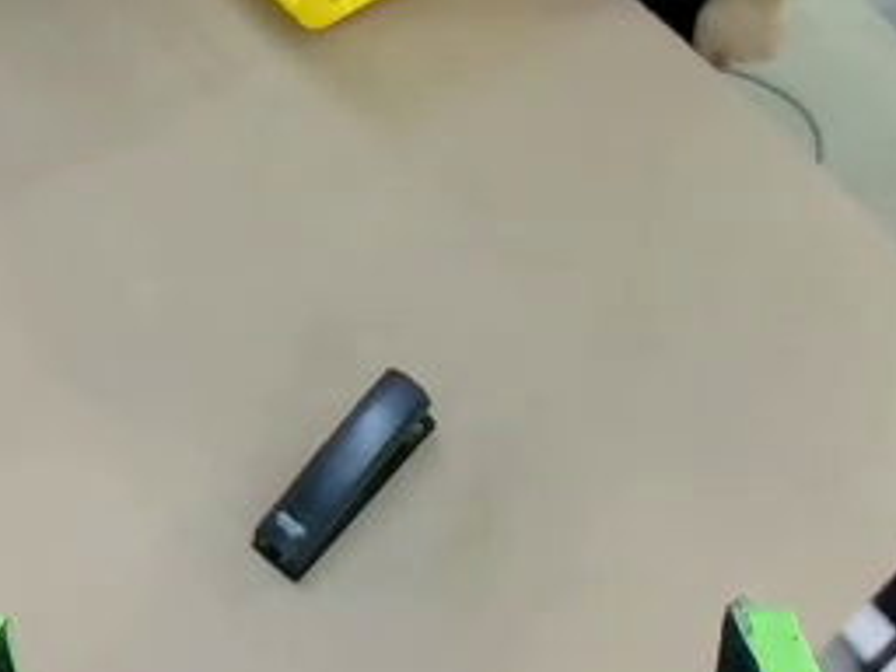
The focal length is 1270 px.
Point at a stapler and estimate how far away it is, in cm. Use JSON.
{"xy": [348, 477], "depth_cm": 62.8}
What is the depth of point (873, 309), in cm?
74.0
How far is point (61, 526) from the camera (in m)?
0.660
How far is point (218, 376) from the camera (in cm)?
70.7
